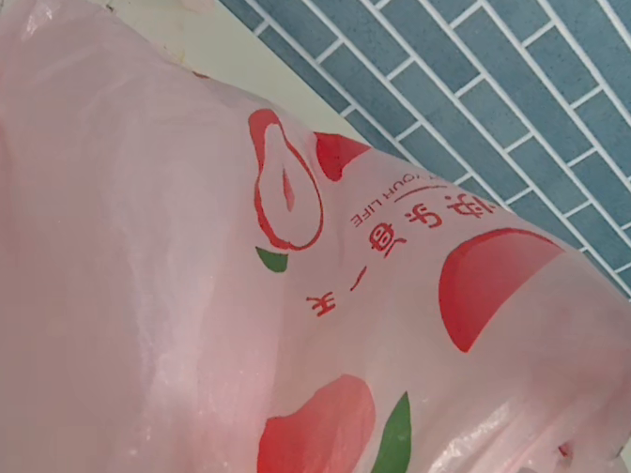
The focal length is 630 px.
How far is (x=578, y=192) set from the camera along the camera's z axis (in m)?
0.724

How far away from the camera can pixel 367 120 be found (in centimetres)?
67.6

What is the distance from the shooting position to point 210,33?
52.8 cm

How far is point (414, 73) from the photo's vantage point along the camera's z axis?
635 millimetres

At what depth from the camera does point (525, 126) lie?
0.667 m
